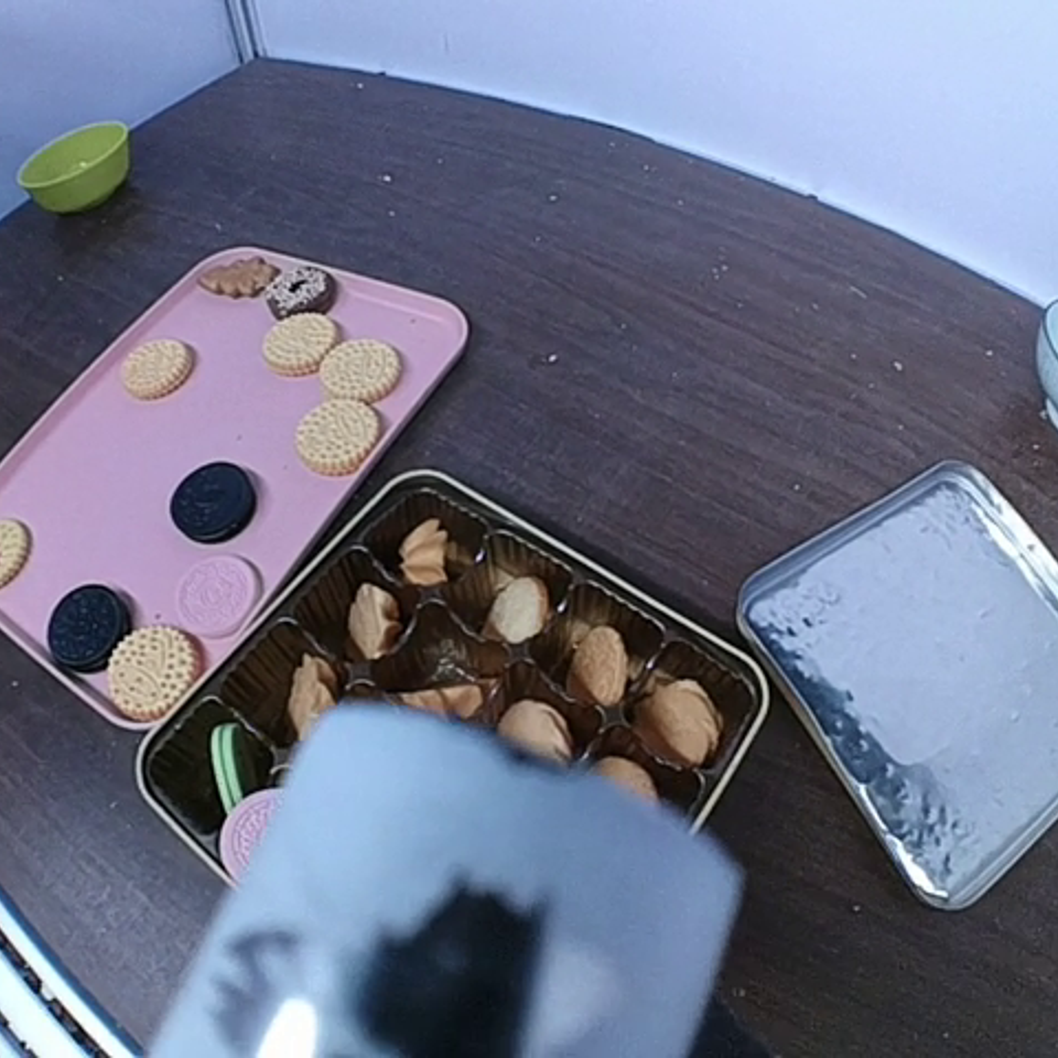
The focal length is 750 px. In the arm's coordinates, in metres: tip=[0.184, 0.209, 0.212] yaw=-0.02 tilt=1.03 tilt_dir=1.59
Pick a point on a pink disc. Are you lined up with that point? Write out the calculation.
Pink disc: pixel (219, 594)
Going straight down, the gripper lands at: (518, 962)
Offset right in the image: about -0.139 m
Offset up in the image: about 0.166 m
Image right, in the arm's axes = (cos(yaw), sin(yaw)) = (cos(-0.02), sin(-0.02)) = (1.000, -0.020)
Image up, in the arm's axes = (-sin(yaw), cos(yaw)) = (0.020, 1.000)
Move = offset right * image right + offset up * image up = -0.139 * (1.000, -0.020) + 0.166 * (0.020, 1.000) = (-0.136, 0.169) m
Target = tip + move = (0.184, 0.209) + (-0.136, 0.169) = (0.048, 0.378) m
Distance to move = sqrt((-0.136)^2 + 0.169^2) = 0.217 m
Lined up (within 0.02 m)? 0.217 >= 0.02, so no
